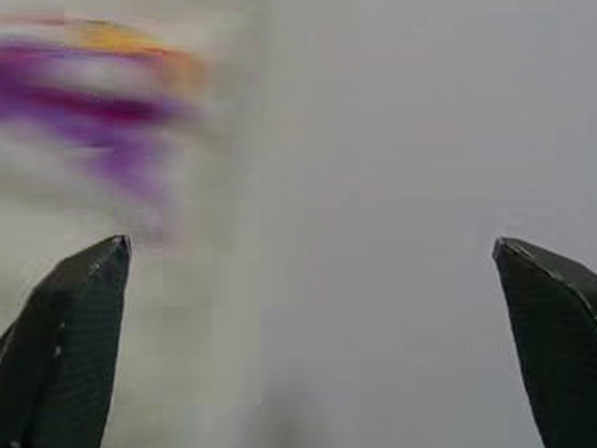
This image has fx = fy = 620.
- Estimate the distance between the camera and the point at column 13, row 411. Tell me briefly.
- About 2.7 inches.
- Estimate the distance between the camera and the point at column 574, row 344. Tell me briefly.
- About 3.4 inches.
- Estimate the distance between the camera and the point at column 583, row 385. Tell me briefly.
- About 3.4 inches.
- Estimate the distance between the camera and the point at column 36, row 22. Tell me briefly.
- About 10.5 inches.
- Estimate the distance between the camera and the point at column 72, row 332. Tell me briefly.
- About 3.1 inches.
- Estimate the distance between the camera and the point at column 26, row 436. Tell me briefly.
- About 2.6 inches.
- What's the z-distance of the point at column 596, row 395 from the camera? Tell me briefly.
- Estimated at 3.2 inches.
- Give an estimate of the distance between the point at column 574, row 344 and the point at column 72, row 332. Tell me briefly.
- Around 2.6 inches, point to point.
